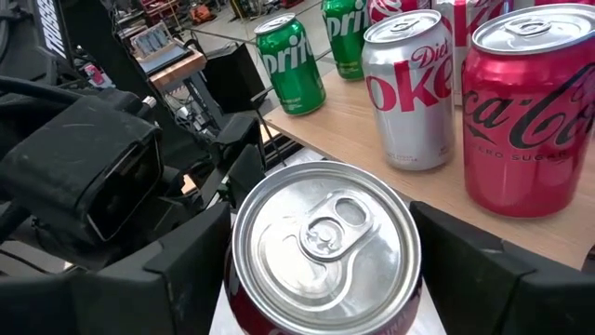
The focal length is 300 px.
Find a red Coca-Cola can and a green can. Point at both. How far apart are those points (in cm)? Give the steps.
Red Coca-Cola can: at (530, 63), depth: about 14.3 cm
Green can: at (282, 40), depth: about 36.1 cm
Gap across the image: about 16.6 cm
Depth gap = 36.1 - 14.3 = 21.8 cm
Straight-line distance = sqrt(gap across the image^2 + depth gap^2) = sqrt(16.6^2 + 21.8^2) = 27.4 cm
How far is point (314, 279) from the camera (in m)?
0.08
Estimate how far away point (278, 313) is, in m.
0.08
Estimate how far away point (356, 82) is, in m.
0.45
